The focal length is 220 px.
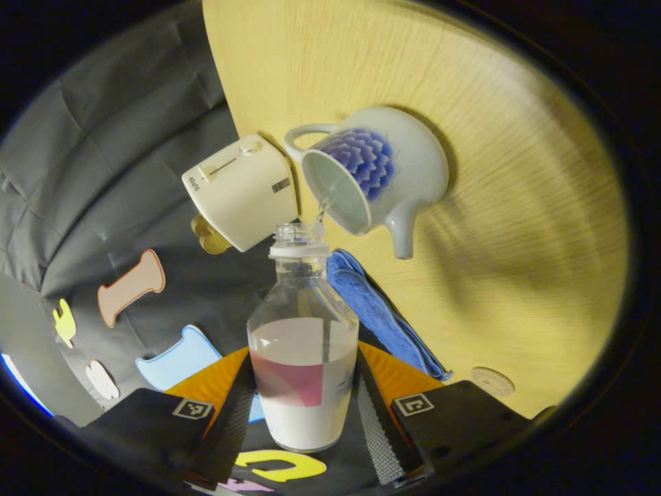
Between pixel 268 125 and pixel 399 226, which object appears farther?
pixel 268 125

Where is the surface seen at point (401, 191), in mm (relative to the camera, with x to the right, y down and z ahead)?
(37, -33, 106)

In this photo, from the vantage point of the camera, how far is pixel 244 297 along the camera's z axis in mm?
482

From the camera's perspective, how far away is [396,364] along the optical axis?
104 millimetres

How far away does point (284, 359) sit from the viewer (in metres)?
0.092

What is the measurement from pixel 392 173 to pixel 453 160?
6.1cm

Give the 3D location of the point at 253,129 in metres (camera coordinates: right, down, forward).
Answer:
(-0.130, -0.244, 0.325)

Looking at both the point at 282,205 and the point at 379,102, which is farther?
the point at 282,205

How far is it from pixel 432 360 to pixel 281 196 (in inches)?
17.41

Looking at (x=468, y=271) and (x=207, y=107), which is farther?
(x=207, y=107)

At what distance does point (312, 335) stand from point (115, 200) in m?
0.752

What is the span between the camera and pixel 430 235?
0.198m

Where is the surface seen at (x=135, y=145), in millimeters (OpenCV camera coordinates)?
(-425, -275, 294)

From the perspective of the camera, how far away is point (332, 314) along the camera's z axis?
105mm

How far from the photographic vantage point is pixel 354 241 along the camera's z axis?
0.366 m

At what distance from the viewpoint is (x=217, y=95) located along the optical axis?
0.357 meters

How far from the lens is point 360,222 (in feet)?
0.423

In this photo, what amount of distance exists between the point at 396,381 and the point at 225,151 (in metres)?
0.375

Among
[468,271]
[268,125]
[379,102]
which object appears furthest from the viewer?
[268,125]

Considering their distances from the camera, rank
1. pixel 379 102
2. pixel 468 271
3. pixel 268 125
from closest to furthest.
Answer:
pixel 379 102
pixel 468 271
pixel 268 125

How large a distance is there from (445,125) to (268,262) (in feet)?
1.591

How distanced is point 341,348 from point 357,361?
0.029 meters

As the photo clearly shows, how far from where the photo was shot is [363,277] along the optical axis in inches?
15.28
